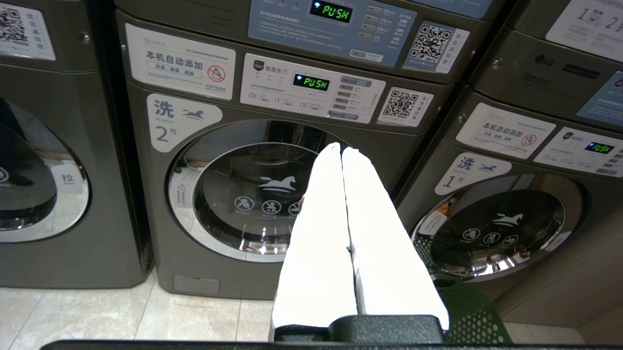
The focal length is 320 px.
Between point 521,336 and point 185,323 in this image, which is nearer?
point 185,323

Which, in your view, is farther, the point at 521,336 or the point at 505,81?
the point at 521,336

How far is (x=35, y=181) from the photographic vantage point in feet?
2.570

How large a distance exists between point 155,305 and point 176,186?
0.610 m

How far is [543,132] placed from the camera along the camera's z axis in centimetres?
73.7

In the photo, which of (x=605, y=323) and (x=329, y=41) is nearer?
(x=329, y=41)

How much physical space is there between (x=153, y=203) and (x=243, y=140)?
338 millimetres

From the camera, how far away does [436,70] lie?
0.647m

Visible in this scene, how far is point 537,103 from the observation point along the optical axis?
2.248 feet

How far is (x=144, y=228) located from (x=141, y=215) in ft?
0.235

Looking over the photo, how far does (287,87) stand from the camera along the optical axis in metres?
0.633

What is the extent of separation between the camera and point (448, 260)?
108.9 centimetres

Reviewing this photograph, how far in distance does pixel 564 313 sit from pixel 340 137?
1.454 metres

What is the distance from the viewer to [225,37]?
0.559 metres

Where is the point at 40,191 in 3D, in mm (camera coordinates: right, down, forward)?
(-690, 30, 807)

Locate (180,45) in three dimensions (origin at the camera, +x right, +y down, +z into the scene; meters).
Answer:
(-0.234, -0.237, 0.567)

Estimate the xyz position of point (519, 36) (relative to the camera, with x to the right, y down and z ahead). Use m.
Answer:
(0.392, -0.272, 0.610)

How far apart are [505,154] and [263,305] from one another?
988 millimetres

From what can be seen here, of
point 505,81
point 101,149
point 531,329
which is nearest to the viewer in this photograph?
point 505,81

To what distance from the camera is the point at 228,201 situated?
878 millimetres

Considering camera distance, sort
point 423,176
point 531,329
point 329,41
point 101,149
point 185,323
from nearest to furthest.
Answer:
point 329,41 < point 101,149 < point 423,176 < point 185,323 < point 531,329

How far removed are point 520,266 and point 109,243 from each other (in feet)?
4.467

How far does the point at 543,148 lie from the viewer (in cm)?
76.8
